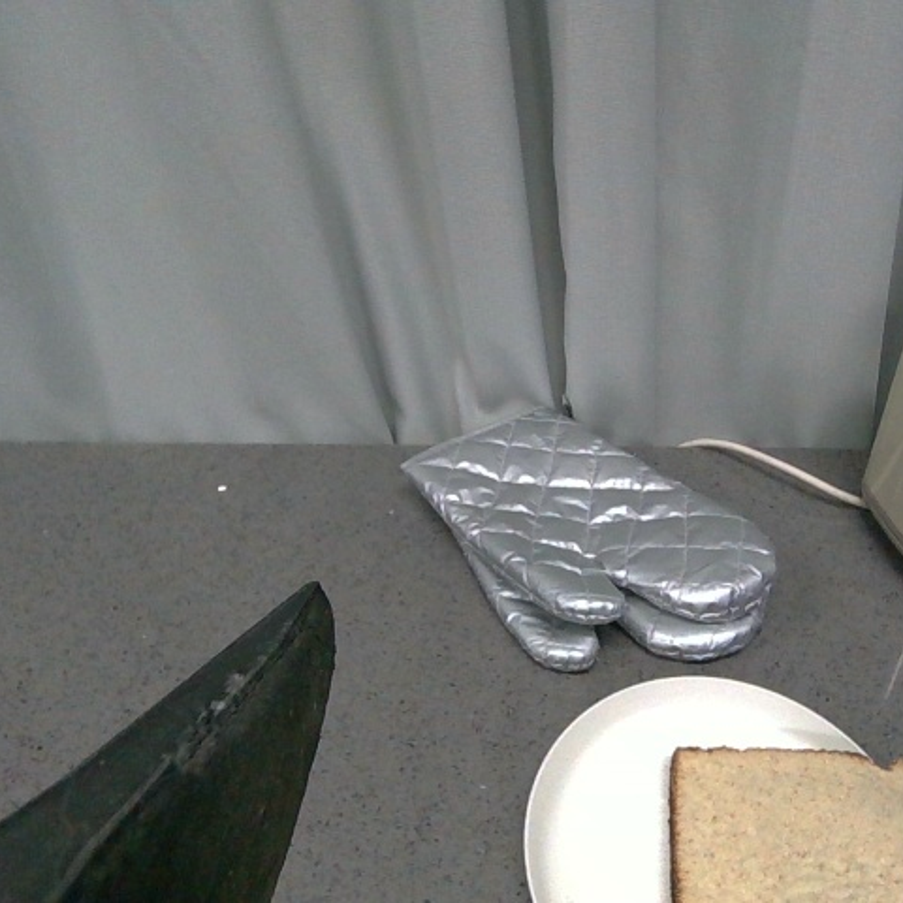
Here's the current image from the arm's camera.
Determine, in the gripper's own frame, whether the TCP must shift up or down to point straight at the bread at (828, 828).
down
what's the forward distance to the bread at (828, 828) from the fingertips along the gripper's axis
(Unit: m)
0.140m
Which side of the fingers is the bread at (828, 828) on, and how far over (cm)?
11.6cm to the right
